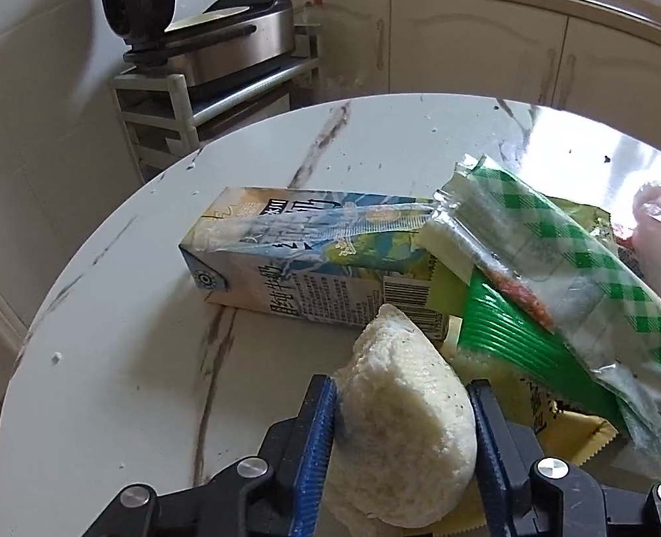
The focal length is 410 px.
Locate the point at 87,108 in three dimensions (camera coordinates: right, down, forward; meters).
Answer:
(-0.575, -0.367, 0.783)

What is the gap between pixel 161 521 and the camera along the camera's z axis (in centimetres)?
6.8

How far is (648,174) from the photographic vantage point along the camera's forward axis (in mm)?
271

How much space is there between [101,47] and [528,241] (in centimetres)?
98.9

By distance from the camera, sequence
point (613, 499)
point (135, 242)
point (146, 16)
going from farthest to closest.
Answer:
1. point (146, 16)
2. point (135, 242)
3. point (613, 499)

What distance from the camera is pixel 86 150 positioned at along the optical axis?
0.827m

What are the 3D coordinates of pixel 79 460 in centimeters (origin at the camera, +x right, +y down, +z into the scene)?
(-12.1, 8.5, 15.1)

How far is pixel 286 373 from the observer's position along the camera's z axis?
177 mm

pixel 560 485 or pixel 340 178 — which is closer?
pixel 560 485

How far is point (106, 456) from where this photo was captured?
0.153 m

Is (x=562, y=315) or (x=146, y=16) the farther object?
(x=146, y=16)

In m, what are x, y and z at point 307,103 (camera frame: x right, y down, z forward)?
(-0.072, -0.428, 1.018)

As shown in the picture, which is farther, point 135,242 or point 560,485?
point 135,242

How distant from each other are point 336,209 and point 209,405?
102 millimetres

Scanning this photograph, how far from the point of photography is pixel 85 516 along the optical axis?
0.132 metres

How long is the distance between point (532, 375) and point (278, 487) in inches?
3.52

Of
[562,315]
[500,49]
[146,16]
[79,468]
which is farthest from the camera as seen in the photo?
[500,49]

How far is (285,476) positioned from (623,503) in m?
0.071

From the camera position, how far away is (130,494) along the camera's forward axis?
0.070 metres

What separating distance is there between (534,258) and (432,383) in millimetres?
70

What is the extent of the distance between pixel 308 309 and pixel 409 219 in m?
0.061

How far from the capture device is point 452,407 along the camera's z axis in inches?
3.67

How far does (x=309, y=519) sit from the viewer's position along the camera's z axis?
0.072 meters
